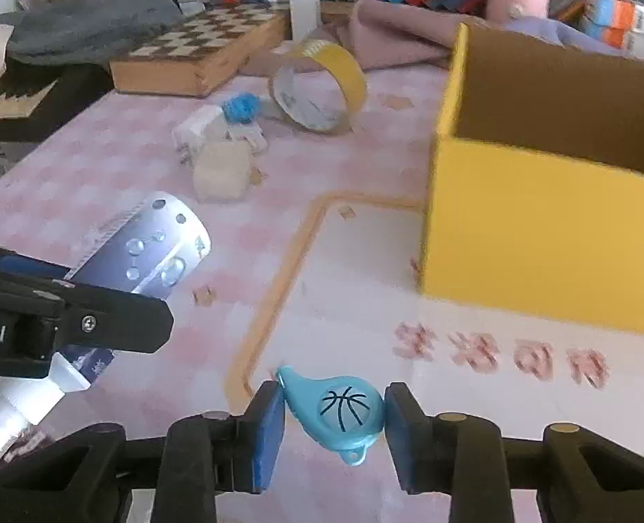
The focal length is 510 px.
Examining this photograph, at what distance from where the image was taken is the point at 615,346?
29.6 cm

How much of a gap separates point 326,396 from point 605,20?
0.684 metres

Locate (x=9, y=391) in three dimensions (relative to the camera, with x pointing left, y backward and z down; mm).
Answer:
(99, -137, 40)

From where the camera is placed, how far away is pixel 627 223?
0.815 feet

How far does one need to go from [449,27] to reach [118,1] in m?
0.519

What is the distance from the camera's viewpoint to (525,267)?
11.58 inches

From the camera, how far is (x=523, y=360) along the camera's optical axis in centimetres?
29.4

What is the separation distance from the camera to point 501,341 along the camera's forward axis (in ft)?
1.005

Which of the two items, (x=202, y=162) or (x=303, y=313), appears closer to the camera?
(x=303, y=313)

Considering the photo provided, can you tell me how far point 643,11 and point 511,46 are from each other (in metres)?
0.350

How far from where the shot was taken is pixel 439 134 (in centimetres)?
25.8

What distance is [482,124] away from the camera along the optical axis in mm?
463

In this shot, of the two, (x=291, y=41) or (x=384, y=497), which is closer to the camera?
(x=384, y=497)

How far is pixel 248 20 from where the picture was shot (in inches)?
26.66

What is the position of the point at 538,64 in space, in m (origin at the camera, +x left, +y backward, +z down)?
(-0.190, -0.402, -0.175)

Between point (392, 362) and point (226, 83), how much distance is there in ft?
1.496

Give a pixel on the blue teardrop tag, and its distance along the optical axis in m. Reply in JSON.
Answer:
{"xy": [339, 411], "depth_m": 0.145}

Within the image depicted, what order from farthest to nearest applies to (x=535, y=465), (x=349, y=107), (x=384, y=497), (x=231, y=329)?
1. (x=349, y=107)
2. (x=231, y=329)
3. (x=384, y=497)
4. (x=535, y=465)
